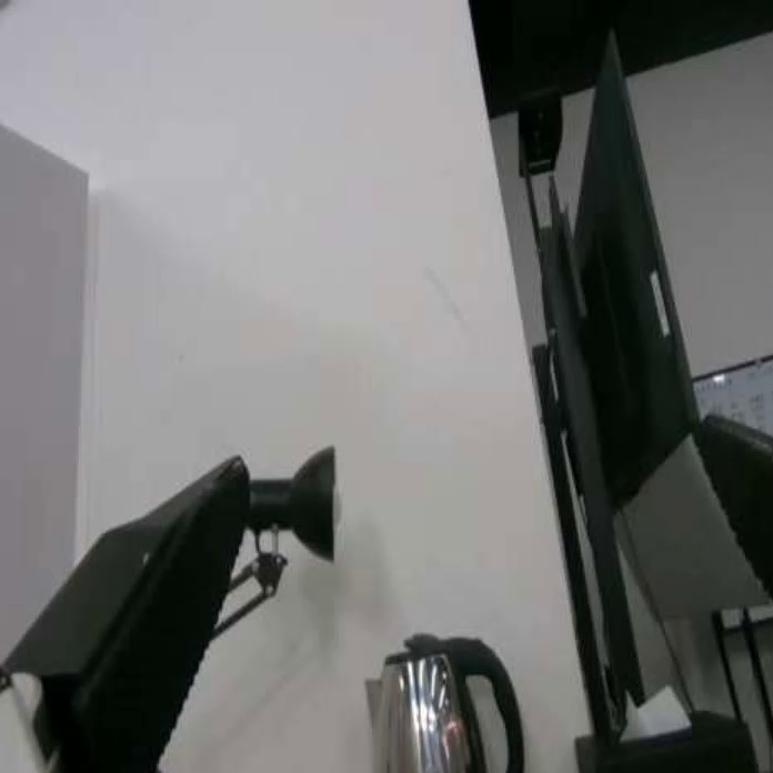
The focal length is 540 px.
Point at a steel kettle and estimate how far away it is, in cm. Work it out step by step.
Location: (427, 731)
Opposite edges: (374, 717), (520, 717)
Apparent size = 520 - 374 = 146 px
Physical size ~ 20.1 cm
Depth = focal length * physical size / apparent size = 540 * 20.1 / 146 = 74.3 cm
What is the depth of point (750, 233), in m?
3.232
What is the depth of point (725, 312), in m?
3.159
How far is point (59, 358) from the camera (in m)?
1.032
